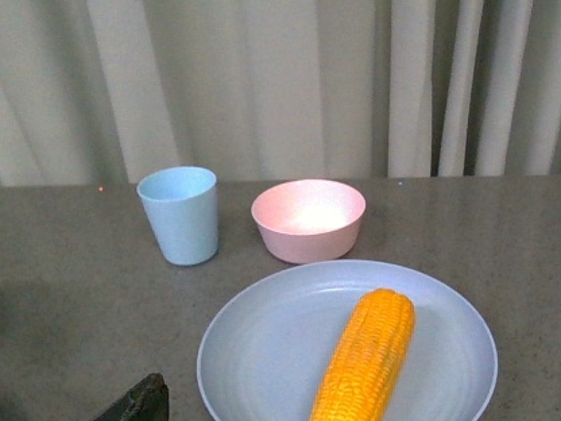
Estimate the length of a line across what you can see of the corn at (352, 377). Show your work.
Physical size ≈ 4.7 cm
Edges: (327, 367), (392, 393)
Apparent size = √((392 − 327)² + (393 − 367)²) = 70 px
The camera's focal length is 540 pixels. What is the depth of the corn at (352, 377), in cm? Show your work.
Distance from the camera = focal length × physical size ÷ apparent size = 540 × 4.7 ÷ 70 = 36.3 cm
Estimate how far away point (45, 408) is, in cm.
39.5
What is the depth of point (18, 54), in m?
0.610
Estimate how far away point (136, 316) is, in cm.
48.3
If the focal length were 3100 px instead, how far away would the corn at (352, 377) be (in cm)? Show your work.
Distance from the camera = focal length × physical size ÷ apparent size = 3100 × 4.7 ÷ 70 = 208.1 cm
